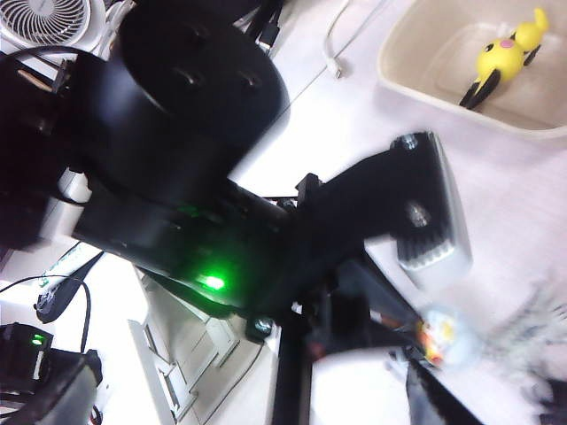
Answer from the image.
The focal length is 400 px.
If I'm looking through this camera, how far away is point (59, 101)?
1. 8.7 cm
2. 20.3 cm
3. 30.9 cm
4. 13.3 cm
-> 4
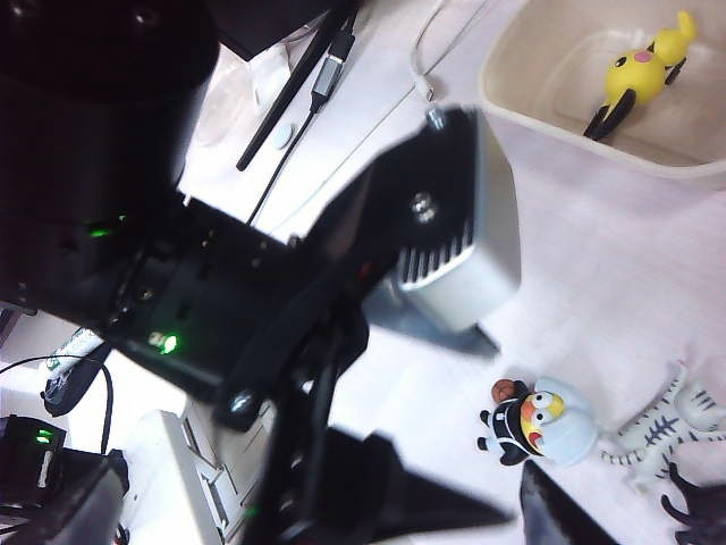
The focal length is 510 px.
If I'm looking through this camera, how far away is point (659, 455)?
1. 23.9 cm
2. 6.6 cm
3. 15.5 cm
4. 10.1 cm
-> 1
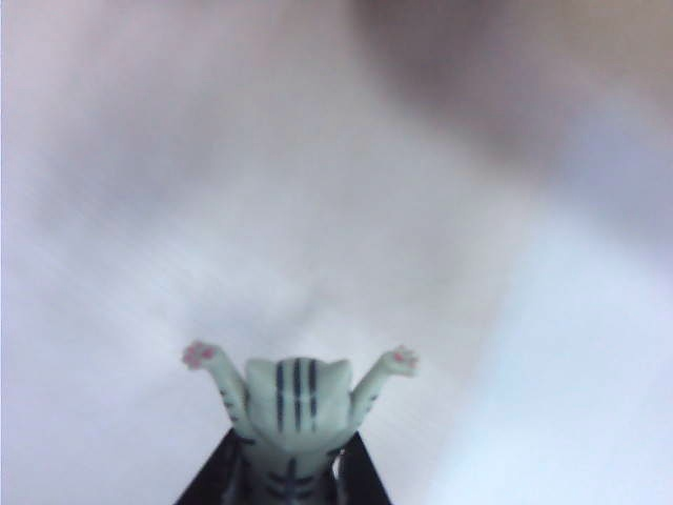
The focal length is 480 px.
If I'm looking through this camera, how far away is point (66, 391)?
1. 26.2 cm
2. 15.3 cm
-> 2
